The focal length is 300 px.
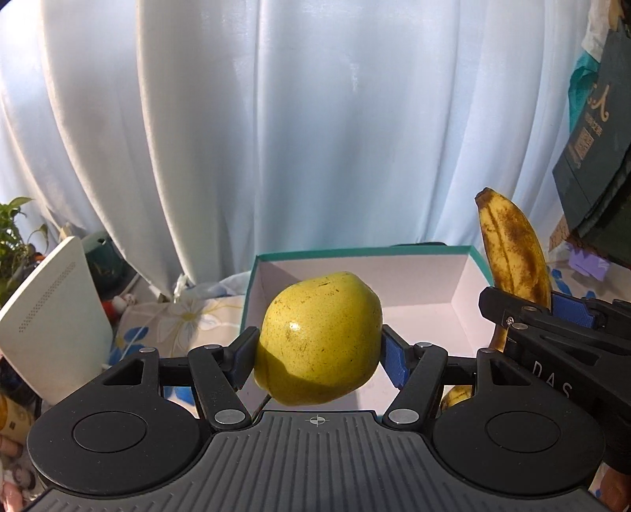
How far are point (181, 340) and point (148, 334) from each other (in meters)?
0.062

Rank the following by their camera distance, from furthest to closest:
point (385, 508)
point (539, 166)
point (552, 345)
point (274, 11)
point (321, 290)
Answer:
point (539, 166) → point (274, 11) → point (321, 290) → point (552, 345) → point (385, 508)

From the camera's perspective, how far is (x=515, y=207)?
0.138 meters

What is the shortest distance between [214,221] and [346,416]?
1.461 feet

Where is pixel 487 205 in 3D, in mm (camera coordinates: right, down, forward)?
(98, -31, 146)

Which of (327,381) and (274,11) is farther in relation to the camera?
(274,11)

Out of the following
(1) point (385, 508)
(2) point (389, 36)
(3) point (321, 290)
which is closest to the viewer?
(1) point (385, 508)

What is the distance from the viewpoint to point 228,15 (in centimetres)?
26.5

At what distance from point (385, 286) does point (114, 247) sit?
0.482 metres

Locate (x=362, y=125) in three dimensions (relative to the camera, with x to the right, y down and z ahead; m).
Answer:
(0.068, -0.197, 0.397)

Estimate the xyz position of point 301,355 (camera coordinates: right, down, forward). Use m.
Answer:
(-0.006, 0.038, 0.112)

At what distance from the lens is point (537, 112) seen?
363mm

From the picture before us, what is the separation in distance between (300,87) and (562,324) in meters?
0.377

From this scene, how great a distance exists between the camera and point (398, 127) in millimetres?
405

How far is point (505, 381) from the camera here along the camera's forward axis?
7.6 centimetres

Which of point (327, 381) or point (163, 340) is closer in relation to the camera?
point (327, 381)

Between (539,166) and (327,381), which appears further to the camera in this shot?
(539,166)

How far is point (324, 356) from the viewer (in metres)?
0.111

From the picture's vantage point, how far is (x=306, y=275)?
37.9 centimetres

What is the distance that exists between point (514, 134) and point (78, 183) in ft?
2.588

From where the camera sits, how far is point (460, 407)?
0.060 metres

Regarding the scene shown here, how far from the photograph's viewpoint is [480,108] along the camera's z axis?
0.379 metres

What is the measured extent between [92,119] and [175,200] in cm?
18.5
